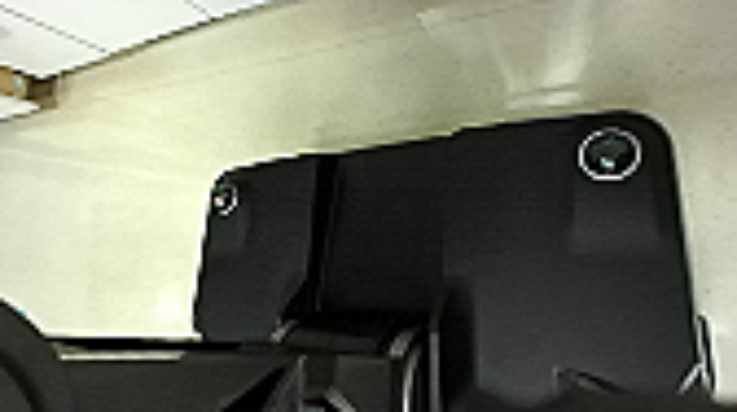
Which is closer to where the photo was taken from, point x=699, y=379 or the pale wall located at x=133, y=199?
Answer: point x=699, y=379
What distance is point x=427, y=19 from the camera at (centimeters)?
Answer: ~82.8 centimetres
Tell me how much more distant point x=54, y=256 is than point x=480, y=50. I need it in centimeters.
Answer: ~66.7 centimetres
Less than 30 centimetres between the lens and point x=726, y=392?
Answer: no
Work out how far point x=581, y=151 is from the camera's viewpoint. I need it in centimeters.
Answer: ~40.8 centimetres
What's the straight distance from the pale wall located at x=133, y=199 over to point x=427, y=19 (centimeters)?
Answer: ~102.9 centimetres
